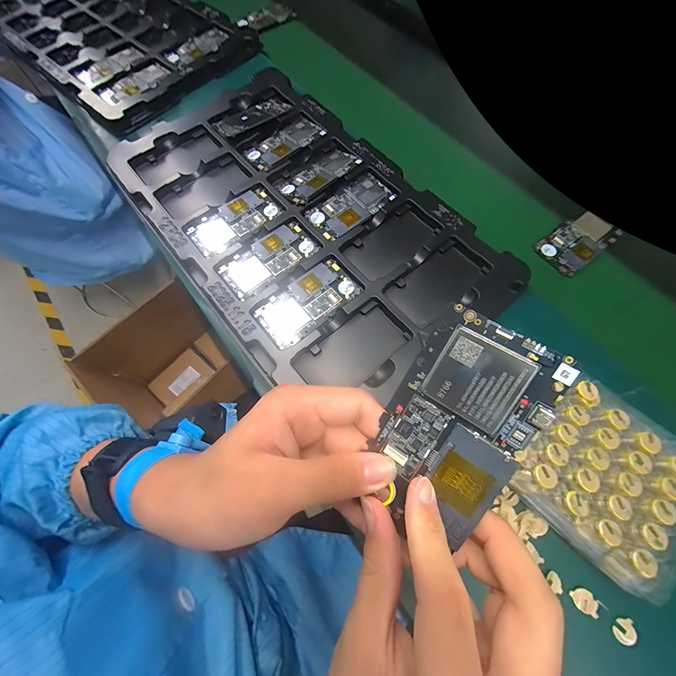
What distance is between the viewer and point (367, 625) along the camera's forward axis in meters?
0.143

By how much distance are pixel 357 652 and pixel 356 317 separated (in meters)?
0.285

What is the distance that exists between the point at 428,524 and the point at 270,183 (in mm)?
462

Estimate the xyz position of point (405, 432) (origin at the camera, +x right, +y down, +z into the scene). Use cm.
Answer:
(3.8, 5.3, 16.5)

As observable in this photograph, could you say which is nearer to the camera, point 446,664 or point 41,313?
point 446,664

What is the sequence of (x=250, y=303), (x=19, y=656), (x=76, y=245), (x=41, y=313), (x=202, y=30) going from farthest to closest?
1. (x=41, y=313)
2. (x=76, y=245)
3. (x=202, y=30)
4. (x=250, y=303)
5. (x=19, y=656)

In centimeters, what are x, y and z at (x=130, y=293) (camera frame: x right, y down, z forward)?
(-86.6, -18.7, 121.7)

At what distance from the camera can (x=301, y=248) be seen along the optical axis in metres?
0.399

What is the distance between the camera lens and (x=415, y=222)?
1.323 ft

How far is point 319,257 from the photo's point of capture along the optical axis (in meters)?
0.389

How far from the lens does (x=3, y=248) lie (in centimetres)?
77.9

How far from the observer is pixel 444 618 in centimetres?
11.7

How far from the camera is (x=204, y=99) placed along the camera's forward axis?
0.521 meters

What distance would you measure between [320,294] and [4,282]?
5.122ft

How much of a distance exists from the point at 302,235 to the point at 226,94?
0.338 metres

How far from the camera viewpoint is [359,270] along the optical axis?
1.255 feet

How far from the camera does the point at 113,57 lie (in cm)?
58.0

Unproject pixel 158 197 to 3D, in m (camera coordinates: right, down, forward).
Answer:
(-0.268, -0.211, 0.437)

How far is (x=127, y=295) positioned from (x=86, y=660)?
133.1cm

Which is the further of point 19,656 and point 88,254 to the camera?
point 88,254

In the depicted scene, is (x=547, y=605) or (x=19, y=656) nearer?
(x=547, y=605)

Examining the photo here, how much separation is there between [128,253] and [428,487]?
1079 millimetres

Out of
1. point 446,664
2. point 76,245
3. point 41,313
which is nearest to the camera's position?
point 446,664
